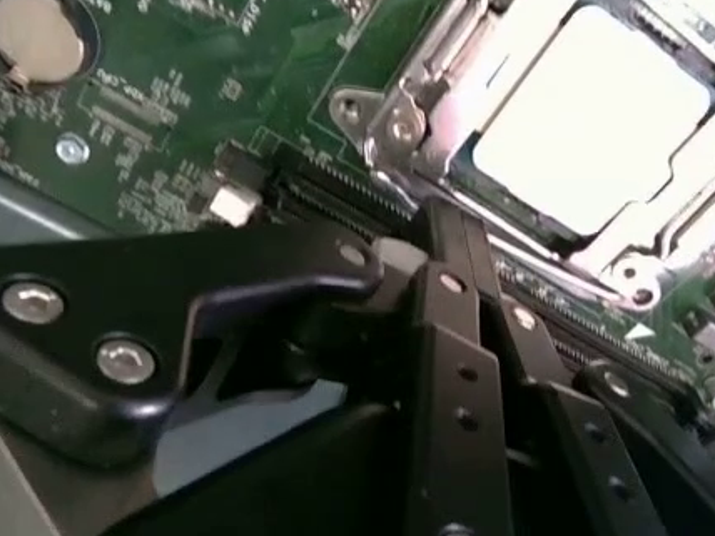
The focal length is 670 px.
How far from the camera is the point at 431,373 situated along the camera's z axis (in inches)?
3.45

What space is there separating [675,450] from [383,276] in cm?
5.6

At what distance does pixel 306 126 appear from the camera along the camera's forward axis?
161 mm

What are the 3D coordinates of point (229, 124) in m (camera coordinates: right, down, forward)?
(-0.031, -0.035, 0.162)

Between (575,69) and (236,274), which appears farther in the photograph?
(575,69)

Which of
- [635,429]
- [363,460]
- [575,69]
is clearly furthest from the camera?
[575,69]

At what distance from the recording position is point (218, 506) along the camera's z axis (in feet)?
0.21

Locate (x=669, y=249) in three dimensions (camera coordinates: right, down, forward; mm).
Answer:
(80, -5, 165)

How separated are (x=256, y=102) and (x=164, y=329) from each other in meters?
0.09

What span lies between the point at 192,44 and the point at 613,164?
3.96 inches

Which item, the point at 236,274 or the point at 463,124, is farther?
the point at 463,124

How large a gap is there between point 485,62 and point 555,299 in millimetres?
70

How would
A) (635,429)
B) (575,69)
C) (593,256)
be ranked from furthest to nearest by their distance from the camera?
(593,256)
(575,69)
(635,429)

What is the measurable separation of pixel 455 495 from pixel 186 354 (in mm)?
34

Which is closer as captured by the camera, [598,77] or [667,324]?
[598,77]

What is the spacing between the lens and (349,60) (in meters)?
0.15

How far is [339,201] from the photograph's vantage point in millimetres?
167

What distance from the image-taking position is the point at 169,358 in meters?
0.07

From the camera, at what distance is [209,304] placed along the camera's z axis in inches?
3.46

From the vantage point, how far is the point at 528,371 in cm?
10.4

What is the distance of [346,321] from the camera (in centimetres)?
10.7

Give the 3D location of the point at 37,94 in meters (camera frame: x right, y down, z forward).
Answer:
(-0.076, -0.041, 0.161)

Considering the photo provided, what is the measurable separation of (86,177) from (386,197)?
0.08 meters
